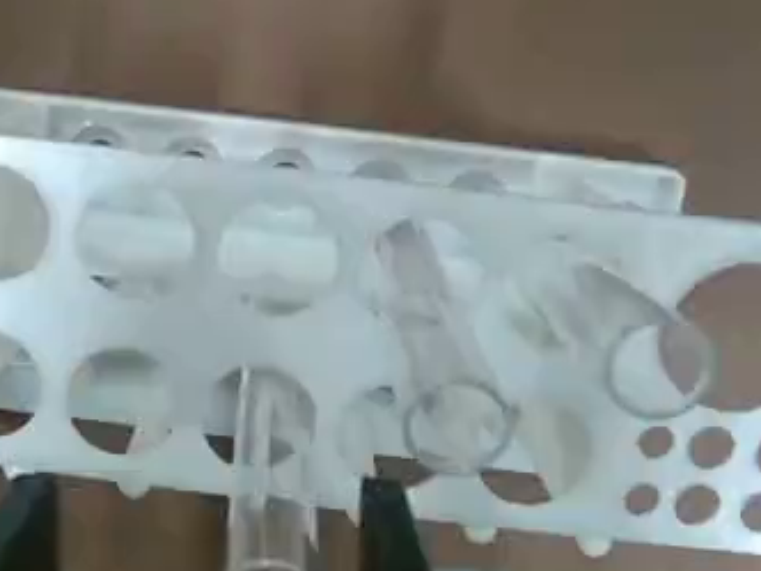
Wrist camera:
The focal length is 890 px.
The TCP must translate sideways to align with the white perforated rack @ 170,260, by 1 cm left.
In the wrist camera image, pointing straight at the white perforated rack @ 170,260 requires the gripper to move up.
